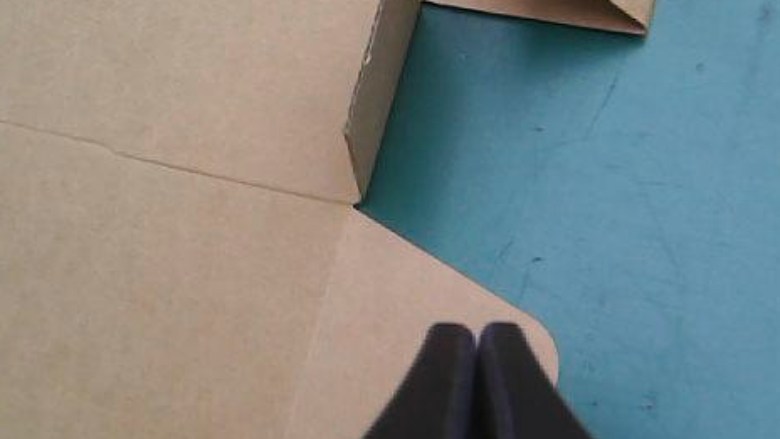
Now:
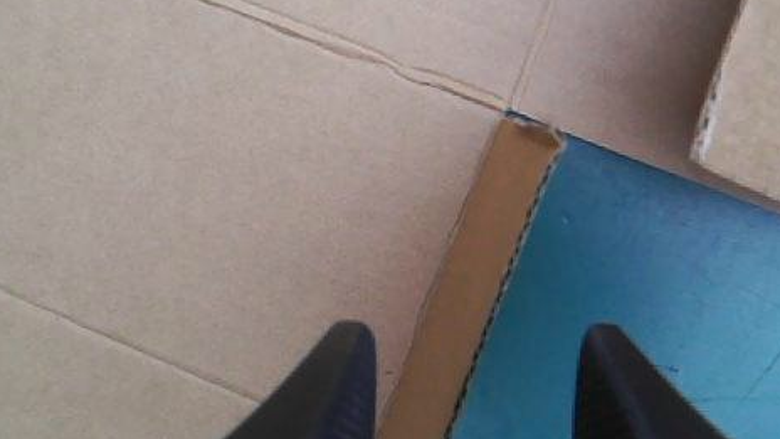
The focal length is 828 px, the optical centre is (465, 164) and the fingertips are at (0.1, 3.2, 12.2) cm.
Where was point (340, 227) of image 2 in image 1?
[328, 81]
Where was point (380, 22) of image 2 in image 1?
out of view
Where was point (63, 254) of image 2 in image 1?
[159, 127]
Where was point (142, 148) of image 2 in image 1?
[203, 59]
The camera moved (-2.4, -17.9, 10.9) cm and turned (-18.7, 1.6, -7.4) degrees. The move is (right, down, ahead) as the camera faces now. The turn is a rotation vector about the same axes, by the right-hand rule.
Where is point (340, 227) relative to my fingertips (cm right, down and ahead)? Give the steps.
In image 1: (328, 81)
Lens distortion: small
With the camera's turn undone = (328, 81) rotated by (18.7, -1.6, 7.4) degrees = (321, -234)
Disparity in y = -234 - 227 = -461 px
Pixels from centre = -234 - 164 = -398 px
Depth = (focal length * move down - pixels from centre * move ahead) / disparity = (828 * (-17.9) - (-398) * 10.9) / (-461) = (-14821.2 - (-4338.2)) / (-461) = -10483 / (-461) = 22.7 cm
Right of the camera = (x - centre x) * depth / focal length = (340 - 465) * 22.7 / 828 = -3.4 cm
Down from the camera = (y - centre y) * depth / focal length = (227 - 164) * 22.7 / 828 = 1.7 cm
From the fingertips = (right, down, depth) - fingertips = (-3.4, 1.7, 22.7) - (0.1, 3.2, 12.2) = (-3.5, -1.5, 10.5) cm
Between the fingers? no
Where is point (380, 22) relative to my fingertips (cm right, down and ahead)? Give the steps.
In image 1: out of view, so can't triangulate
Depth by eye: about 22.7 cm
Right of the camera = (x - centre x) * depth / focal length = (380 - 465) * 22.7 / 828 = -2.3 cm
Down from the camera = (y - centre y) * depth / focal length = (22 - 164) * 22.7 / 828 = -3.9 cm
From the fingertips = (right, down, depth) - fingertips = (-2.3, -3.9, 22.7) - (0.1, 3.2, 12.2) = (-2.4, -7.1, 10.5) cm
Between the fingers? no
